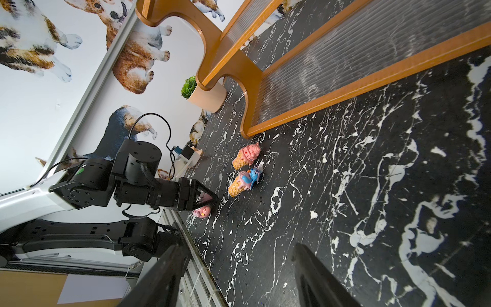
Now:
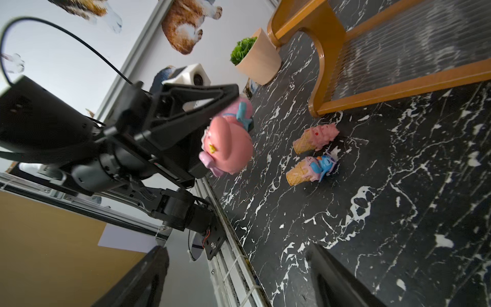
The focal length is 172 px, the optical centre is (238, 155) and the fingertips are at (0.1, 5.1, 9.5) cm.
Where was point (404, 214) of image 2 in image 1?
[296, 201]
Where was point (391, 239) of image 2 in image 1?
[291, 221]
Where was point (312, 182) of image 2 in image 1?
[248, 190]
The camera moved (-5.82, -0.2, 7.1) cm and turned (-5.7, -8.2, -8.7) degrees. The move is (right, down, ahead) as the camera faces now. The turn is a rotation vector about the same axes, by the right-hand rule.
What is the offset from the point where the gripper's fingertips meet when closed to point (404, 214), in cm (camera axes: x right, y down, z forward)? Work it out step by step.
In image 1: (296, 201)
Lens distortion: small
Corrected for the turn = (296, 201) rotated by (5.7, 8.2, 8.7) degrees = (316, 196)
Parallax in x = 316 − 404 = -88 px
Pixels from centre = 316 − 238 = 78 px
Depth = (focal length × move right − pixels from centre × move ahead) / parallax = (172 × (-5.82) − 78 × 7.1) / (-88) = (-1001.04 − 553.8) / (-88) = -1554.84 / (-88) = 17.7 cm
Right of the camera ≈ 17.2 cm
Down from the camera ≈ 5.6 cm
Offset = (right, down, depth) − fingertips = (17.2, 5.6, 17.7) − (0.1, 5.1, 9.5) = (17.1, 0.5, 8.2) cm
Would the fingertips close on that exact spot? no
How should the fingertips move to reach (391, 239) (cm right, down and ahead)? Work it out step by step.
In image 1: (291, 221)
Lens distortion: small
Corrected for the turn = (291, 221) rotated by (5.7, 8.2, 8.7) degrees = (307, 214)
Parallax in x = 307 − 391 = -84 px
Pixels from centre = 307 − 238 = 69 px
Depth = (focal length × move right − pixels from centre × move ahead) / parallax = (172 × (-5.82) − 69 × 7.1) / (-84) = (-1001.04 − 489.9) / (-84) = -1490.94 / (-84) = 17.7 cm
Right of the camera ≈ 15.8 cm
Down from the camera ≈ 8.1 cm
Offset = (right, down, depth) − fingertips = (15.8, 8.1, 17.7) − (0.1, 5.1, 9.5) = (15.7, 3.0, 8.2) cm
Would the fingertips close on that exact spot? no
